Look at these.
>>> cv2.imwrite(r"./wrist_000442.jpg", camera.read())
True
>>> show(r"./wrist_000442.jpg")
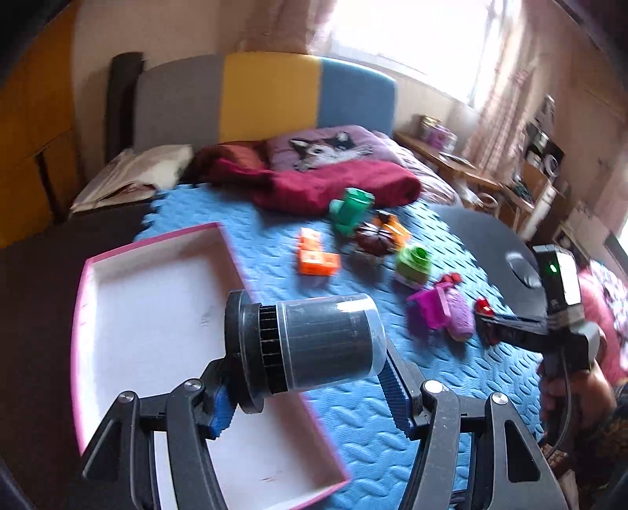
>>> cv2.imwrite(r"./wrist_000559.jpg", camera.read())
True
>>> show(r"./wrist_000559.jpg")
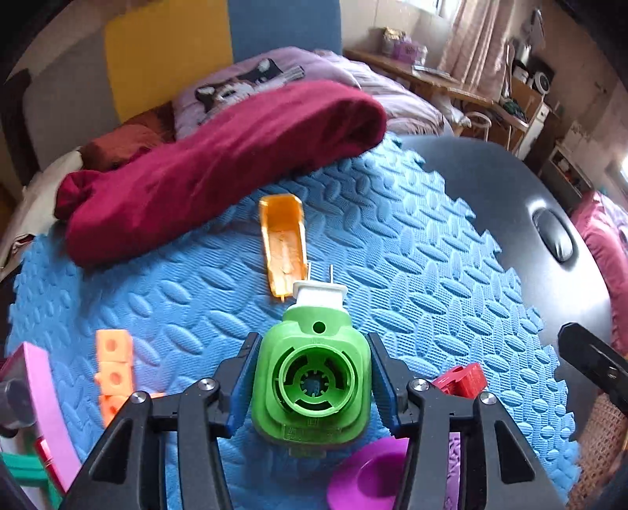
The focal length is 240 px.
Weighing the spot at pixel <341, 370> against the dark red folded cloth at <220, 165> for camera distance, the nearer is the spot at pixel <341, 370>.
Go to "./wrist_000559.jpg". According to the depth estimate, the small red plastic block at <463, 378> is 3.9 in from the camera.
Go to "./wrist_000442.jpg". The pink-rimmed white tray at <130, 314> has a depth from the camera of 7.9 in.
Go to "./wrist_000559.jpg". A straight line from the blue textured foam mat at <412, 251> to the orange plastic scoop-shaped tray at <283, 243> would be 3.9 in long.
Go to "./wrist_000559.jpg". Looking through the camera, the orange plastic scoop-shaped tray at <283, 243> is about 6.2 in away.
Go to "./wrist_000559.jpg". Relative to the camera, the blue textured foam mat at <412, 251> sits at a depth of 7.0 in.
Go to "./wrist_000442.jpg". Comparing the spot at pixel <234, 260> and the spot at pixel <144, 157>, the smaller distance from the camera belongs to the spot at pixel <234, 260>.
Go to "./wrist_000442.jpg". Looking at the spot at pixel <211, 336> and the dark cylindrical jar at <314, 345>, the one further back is the spot at pixel <211, 336>.
